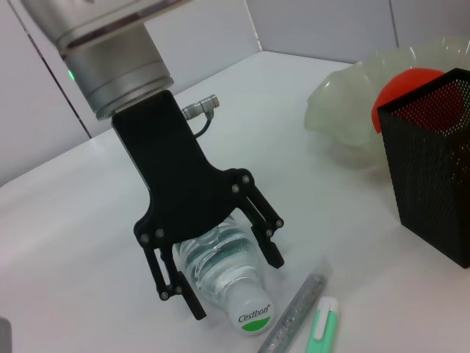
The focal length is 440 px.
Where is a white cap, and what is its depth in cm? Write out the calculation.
Pixel: (248, 308)
Opposite edges: (237, 282), (261, 332)
Size in the image = √((261 - 237)² + (332 - 282)²) = 55 px
True size ≈ 4.0 cm
Depth = focal length · true size / size in the image = 440 · 4.0 / 55 = 32.0 cm
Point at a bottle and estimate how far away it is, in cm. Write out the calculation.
Pixel: (221, 260)
Opposite edges: (204, 296), (259, 266)
Size in the image = √((259 - 204)² + (296 - 266)²) = 63 px
True size ≈ 4.8 cm
Depth = focal length · true size / size in the image = 440 · 4.8 / 63 = 33.5 cm
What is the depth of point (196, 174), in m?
0.284
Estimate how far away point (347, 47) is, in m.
0.705
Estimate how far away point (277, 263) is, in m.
0.353
